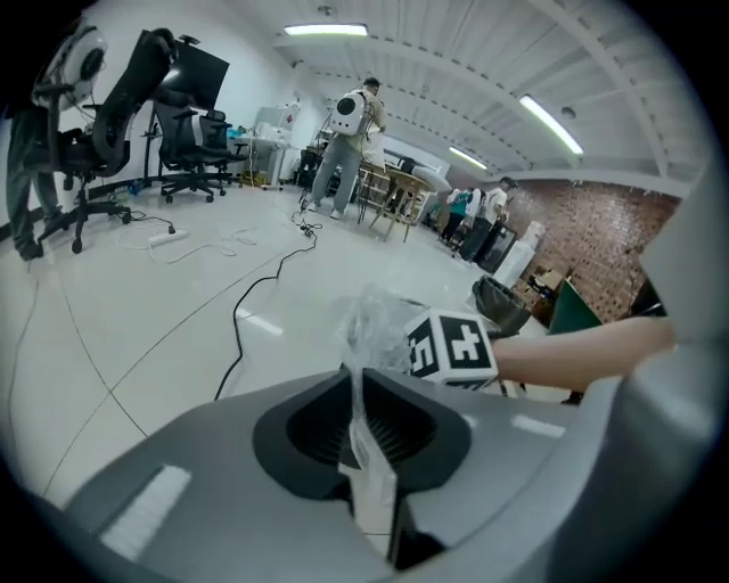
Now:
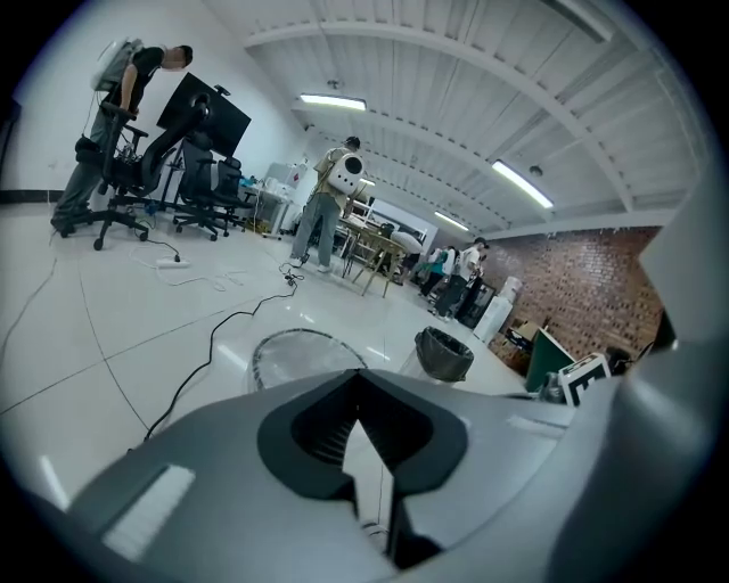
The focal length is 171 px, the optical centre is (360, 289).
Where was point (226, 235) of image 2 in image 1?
[222, 193]
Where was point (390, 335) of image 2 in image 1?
[424, 283]
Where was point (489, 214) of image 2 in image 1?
[509, 152]
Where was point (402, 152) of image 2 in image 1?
[411, 81]
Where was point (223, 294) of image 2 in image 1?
[235, 258]
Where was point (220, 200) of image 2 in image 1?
[208, 155]
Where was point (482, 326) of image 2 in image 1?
[503, 271]
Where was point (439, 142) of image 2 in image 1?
[455, 71]
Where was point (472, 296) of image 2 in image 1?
[491, 240]
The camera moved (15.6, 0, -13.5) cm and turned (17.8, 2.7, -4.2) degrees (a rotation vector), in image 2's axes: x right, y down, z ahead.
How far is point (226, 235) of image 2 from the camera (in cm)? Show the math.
Same point in image 1: (222, 193)
Lens distortion: too large to triangulate
Depth: about 169.4 cm
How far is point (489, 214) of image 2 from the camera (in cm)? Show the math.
Same point in image 1: (509, 152)
Lens distortion: too large to triangulate
Depth: about 376.2 cm
